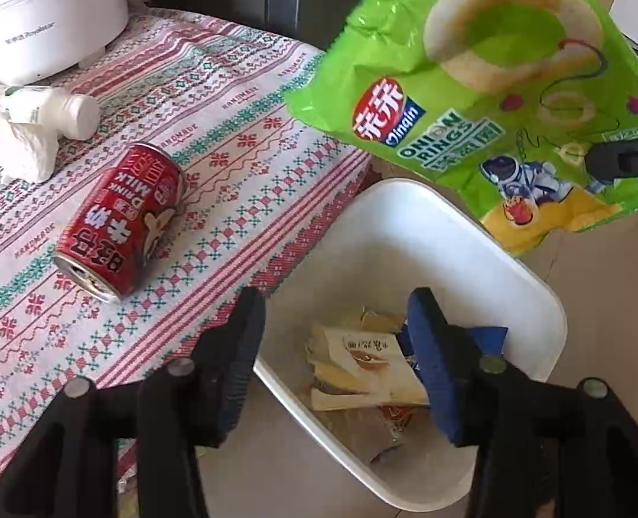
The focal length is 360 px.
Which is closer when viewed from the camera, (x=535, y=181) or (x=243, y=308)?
(x=243, y=308)

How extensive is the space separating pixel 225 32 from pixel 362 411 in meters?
0.449

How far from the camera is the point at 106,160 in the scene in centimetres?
24.8

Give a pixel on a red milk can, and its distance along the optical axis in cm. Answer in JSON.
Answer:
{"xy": [127, 227], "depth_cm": 17.0}

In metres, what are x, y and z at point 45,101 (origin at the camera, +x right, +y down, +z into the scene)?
(-0.237, -0.122, 0.223)

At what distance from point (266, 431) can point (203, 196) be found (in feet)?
1.099

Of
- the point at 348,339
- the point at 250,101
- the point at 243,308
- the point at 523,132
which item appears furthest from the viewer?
the point at 348,339

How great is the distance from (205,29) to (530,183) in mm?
415

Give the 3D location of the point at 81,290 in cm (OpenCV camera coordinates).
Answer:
(-14.7, 2.5, 19.1)

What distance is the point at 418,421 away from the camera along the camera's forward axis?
32.3 cm

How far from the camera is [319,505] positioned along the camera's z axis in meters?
0.390

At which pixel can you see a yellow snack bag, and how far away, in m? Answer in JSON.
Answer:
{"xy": [363, 369], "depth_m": 0.320}

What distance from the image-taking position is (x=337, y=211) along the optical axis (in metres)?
0.269

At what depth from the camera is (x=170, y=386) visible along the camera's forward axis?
2.98 inches

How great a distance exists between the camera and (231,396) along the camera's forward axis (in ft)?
0.280

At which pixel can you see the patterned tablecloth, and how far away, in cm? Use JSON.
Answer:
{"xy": [245, 130], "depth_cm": 27.3}

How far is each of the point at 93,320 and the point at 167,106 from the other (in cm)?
19.9

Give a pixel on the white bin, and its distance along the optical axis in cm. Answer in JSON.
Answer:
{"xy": [517, 271], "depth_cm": 28.5}

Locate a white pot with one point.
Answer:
(44, 12)

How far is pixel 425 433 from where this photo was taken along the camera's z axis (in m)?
0.317

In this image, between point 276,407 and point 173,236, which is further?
point 276,407

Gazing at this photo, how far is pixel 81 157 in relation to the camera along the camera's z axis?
24.8 cm
